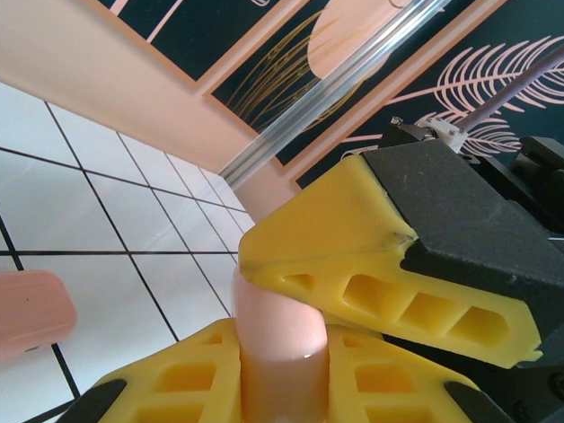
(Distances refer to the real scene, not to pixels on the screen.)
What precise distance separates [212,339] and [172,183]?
1.472 ft

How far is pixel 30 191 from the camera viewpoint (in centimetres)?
26.6

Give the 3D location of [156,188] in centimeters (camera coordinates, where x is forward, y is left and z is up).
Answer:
(44.9, 15.9, 3.0)

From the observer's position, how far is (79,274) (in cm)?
25.1

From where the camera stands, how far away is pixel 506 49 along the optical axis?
66.5 cm

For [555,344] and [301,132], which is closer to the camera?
[555,344]

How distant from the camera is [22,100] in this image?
1.104ft

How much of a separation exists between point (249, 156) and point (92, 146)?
0.424 m

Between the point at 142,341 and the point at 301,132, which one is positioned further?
the point at 301,132

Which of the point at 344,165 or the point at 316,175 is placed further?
the point at 316,175

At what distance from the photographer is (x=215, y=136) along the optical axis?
675 millimetres

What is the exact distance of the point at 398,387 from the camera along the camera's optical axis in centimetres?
6.8

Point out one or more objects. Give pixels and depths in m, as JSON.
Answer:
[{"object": "peach case", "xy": [281, 350], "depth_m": 0.070}]

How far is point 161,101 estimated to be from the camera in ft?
1.705

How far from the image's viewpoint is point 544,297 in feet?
0.214

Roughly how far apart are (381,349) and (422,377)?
0.040 feet

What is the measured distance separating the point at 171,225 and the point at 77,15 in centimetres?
23.7

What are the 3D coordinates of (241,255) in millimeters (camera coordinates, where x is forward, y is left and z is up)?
(84, 10, -10)
